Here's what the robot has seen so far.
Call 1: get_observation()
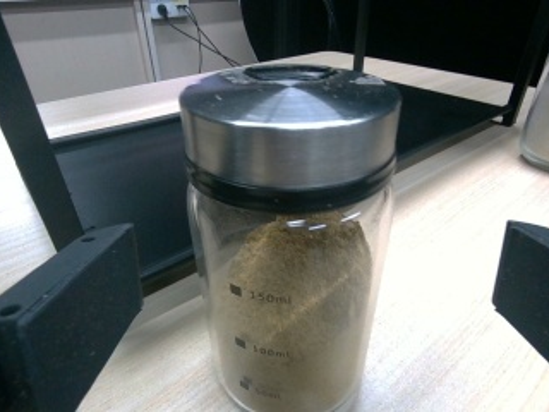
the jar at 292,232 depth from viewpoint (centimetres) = 8.6
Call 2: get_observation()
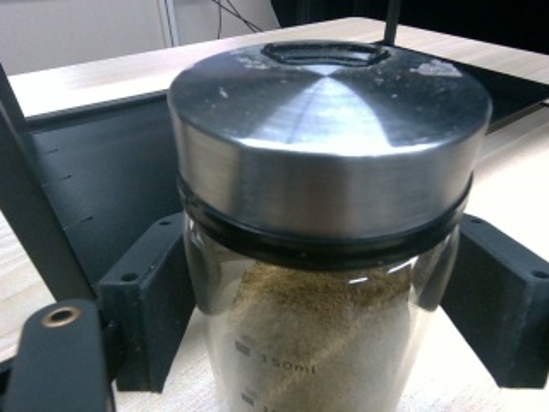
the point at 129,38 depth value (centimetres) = 140.4
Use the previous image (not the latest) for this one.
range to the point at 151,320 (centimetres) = 16.2
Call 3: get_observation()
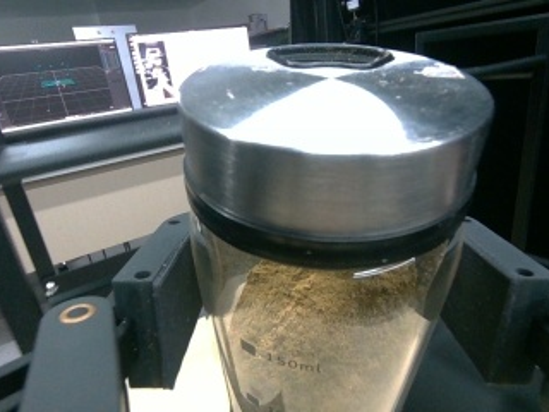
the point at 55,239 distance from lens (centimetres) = 139.1
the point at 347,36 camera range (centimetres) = 135.1
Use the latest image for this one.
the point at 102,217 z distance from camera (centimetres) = 144.9
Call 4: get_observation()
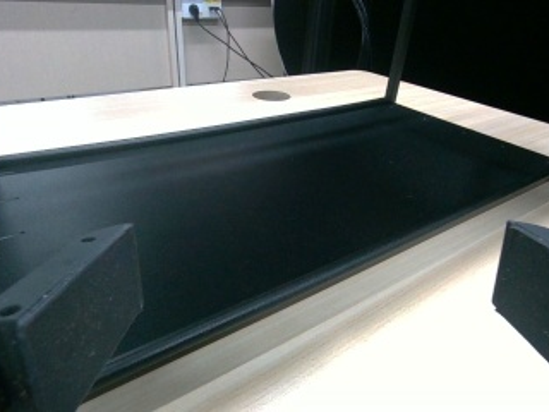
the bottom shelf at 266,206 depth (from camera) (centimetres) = 21.2
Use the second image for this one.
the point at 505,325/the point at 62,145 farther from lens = point at 62,145
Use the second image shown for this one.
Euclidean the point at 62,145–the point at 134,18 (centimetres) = 136.4
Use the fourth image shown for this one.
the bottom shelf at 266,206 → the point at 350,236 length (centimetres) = 5.0
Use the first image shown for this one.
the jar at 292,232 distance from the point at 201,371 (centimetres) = 8.5
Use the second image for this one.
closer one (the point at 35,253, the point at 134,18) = point at 35,253
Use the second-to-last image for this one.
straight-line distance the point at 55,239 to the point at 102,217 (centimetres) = 17.4
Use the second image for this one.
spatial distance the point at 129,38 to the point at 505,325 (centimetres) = 159.4
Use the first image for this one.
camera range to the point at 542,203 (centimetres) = 22.8
